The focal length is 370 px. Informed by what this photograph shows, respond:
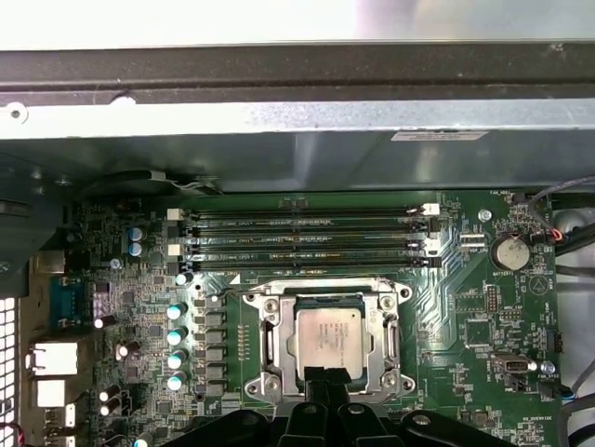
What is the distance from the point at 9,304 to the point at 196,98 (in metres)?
0.17

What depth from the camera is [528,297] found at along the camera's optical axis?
226 mm

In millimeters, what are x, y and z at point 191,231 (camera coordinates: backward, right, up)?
(-216, -62, -2)

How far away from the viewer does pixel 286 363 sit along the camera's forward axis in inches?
8.49

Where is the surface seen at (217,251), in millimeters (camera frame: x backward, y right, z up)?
(-223, -49, -14)

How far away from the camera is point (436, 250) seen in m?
0.21

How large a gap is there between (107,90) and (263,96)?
0.03 metres

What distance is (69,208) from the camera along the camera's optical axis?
18.9 centimetres

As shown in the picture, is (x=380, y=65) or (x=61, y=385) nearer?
(x=380, y=65)

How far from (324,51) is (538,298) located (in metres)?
0.22

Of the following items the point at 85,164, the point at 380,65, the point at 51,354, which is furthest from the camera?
the point at 51,354

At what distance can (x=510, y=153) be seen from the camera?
0.14 metres

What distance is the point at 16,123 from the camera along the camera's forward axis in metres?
0.08

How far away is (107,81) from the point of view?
0.254 ft

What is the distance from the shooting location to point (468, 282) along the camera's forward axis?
0.742 feet

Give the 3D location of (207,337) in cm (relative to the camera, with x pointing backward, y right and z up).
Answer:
(-21.6, -5.3, -6.4)

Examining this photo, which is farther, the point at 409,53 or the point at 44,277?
the point at 44,277

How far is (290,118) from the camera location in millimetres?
79

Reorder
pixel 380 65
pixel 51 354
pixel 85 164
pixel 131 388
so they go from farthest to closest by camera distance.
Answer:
pixel 131 388 → pixel 51 354 → pixel 85 164 → pixel 380 65

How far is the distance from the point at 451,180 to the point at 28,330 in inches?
9.38

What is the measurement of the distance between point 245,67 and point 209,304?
0.543 ft

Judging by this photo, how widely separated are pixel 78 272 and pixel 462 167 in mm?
223
